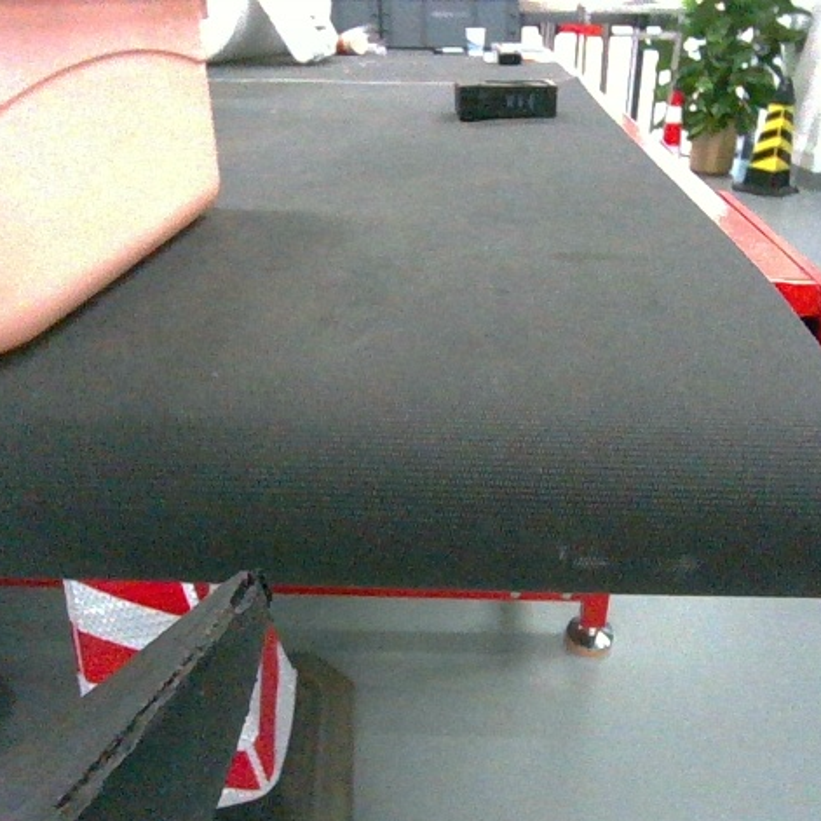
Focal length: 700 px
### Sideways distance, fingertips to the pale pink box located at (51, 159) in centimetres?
19.4 left

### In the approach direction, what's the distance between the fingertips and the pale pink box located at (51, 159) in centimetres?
23.2

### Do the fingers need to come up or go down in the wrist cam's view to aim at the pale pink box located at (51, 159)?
up

